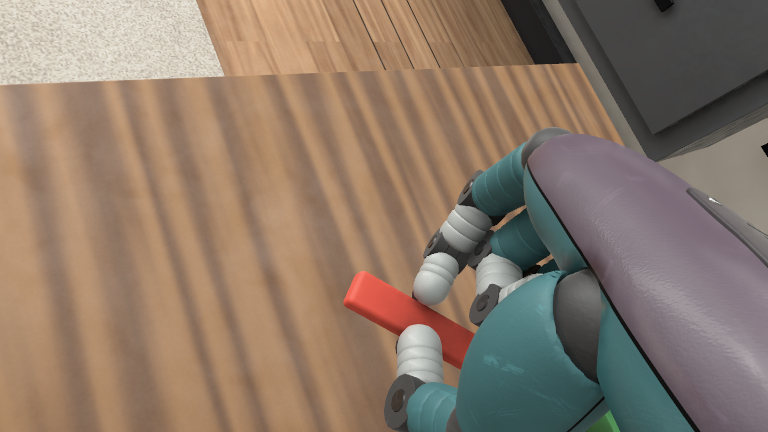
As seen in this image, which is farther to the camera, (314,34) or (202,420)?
(314,34)

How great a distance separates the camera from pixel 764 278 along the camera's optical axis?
0.076 meters

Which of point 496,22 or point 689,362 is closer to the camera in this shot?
point 689,362

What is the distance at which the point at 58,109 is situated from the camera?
0.327m

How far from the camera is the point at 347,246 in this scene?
395 mm

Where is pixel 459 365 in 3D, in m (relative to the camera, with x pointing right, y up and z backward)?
(0.028, -0.056, -0.185)

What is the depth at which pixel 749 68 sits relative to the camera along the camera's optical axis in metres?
1.052

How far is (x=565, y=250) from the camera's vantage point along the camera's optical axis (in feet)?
0.339

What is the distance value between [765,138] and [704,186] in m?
0.246

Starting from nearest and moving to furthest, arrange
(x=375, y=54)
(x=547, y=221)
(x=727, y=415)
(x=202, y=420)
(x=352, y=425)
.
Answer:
(x=727, y=415)
(x=547, y=221)
(x=202, y=420)
(x=352, y=425)
(x=375, y=54)

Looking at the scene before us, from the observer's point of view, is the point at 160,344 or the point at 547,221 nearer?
the point at 547,221

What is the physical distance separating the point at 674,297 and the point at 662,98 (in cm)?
132.5

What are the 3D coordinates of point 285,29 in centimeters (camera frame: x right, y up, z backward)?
(-30.5, 57.7, -151.8)

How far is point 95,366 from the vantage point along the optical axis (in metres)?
0.280

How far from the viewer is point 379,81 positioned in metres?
0.489

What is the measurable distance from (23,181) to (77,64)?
3.334ft

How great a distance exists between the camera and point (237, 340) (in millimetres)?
324

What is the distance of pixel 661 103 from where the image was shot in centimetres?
120.4

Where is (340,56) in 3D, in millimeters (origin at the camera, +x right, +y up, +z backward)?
(-141, 517, -1589)

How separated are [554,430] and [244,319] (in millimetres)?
268

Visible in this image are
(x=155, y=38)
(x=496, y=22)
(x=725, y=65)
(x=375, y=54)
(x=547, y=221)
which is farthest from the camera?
(x=496, y=22)

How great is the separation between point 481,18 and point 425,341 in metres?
2.163

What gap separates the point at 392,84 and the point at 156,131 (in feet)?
0.771
